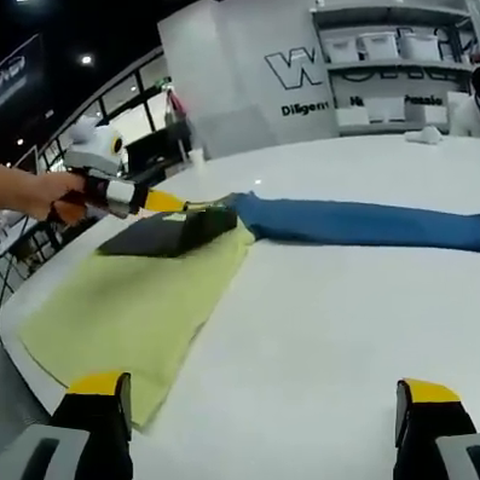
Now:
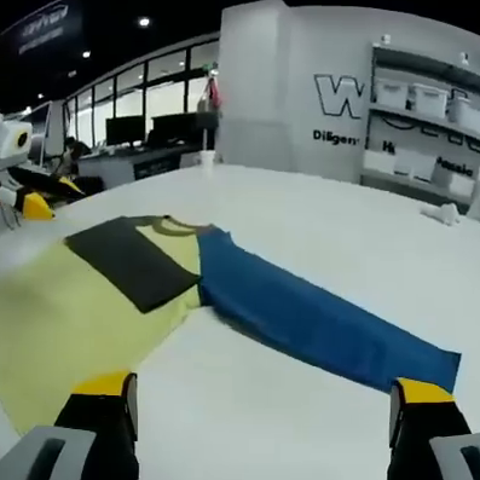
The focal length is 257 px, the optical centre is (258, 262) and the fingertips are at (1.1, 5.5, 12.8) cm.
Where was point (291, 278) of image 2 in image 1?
[323, 204]
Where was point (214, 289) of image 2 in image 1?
[265, 224]
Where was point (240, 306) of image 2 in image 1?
[290, 229]
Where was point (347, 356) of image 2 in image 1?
[393, 234]
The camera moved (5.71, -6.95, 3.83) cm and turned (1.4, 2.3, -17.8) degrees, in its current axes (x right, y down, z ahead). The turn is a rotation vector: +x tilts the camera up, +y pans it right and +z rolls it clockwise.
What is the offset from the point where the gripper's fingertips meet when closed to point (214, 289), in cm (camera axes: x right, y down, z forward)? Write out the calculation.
Match in image 1: (265, 224)
Lens distortion: small
Without the rotation = (265, 224) rotated by (-1.4, -2.3, 17.8) degrees = (265, 233)
Disparity in y = 233 - 289 = -56 px
Pixels from centre = 233 - 262 = -29 px
Depth = (focal length * move down - pixels from centre * move ahead) / disparity = (257 * (-6.95) - (-29) * 3.83) / (-56) = (-1786.15 - (-111.07)) / (-56) = -1675.08 / (-56) = 29.9 cm
Right of the camera = (x - centre x) * depth / focal length = (214 - 258) * 29.9 / 257 = -5.1 cm
Down from the camera = (y - centre y) * depth / focal length = (289 - 262) * 29.9 / 257 = 3.1 cm
From the fingertips = (right, down, depth) - fingertips = (-5.1, 3.1, 29.9) - (1.1, 5.5, 12.8) = (-6.2, -2.4, 17.1) cm
If I closed now, would that point be between the fingertips? no
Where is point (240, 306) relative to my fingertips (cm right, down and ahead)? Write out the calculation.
Match in image 1: (290, 229)
Lens distortion: small
Without the rotation = (290, 229) rotated by (-1.4, -2.3, 17.8) degrees = (287, 245)
Disparity in y = 245 - 306 = -61 px
Pixels from centre = 245 - 262 = -17 px
Depth = (focal length * move down - pixels from centre * move ahead) / disparity = (257 * (-6.95) - (-17) * 3.83) / (-61) = (-1786.15 - (-65.11)) / (-61) = -1721.04 / (-61) = 28.2 cm
Right of the camera = (x - centre x) * depth / focal length = (240 - 258) * 28.2 / 257 = -2.0 cm
Down from the camera = (y - centre y) * depth / focal length = (306 - 262) * 28.2 / 257 = 4.8 cm
From the fingertips = (right, down, depth) - fingertips = (-2.0, 4.8, 28.2) - (1.1, 5.5, 12.8) = (-3.1, -0.7, 15.4) cm
If I closed now, would that point be between the fingertips? no
